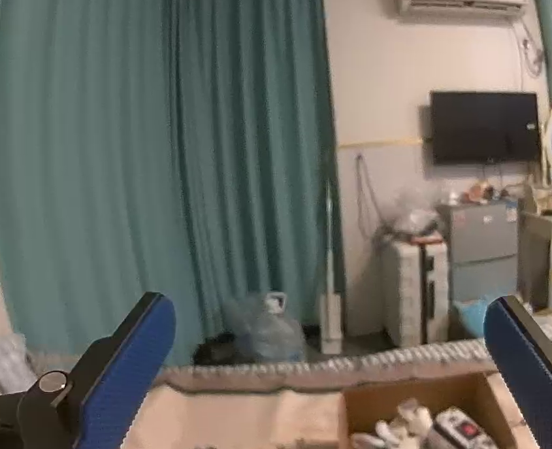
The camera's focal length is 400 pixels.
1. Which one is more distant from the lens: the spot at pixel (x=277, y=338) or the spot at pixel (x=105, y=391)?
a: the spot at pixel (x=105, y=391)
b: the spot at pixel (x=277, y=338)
b
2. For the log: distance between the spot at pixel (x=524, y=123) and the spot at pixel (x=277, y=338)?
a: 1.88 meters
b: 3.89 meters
a
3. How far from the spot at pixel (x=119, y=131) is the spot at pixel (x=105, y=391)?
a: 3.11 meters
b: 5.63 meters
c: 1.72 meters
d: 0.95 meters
c
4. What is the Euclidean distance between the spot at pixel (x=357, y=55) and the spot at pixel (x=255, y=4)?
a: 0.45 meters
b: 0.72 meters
b
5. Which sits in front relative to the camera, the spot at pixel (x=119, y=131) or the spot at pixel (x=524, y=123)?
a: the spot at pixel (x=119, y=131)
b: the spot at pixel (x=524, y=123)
a
